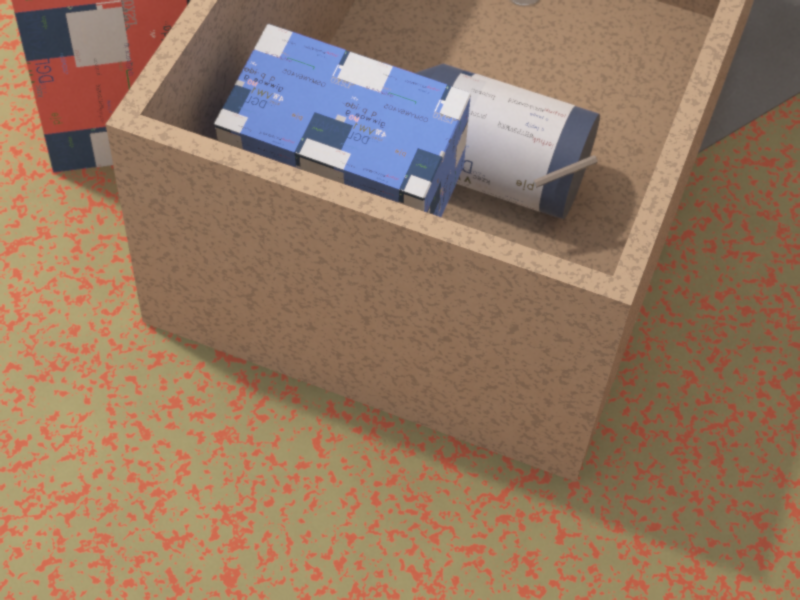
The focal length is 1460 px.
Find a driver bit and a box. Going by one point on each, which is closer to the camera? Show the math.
Driver bit: at (565, 171), depth ≈ 82.7 cm
Box: at (349, 120), depth ≈ 74.4 cm
Compare the depths: 74.4 < 82.7
Answer: box
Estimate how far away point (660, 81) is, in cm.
94.9
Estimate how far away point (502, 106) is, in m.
0.843
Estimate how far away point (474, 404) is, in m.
0.762
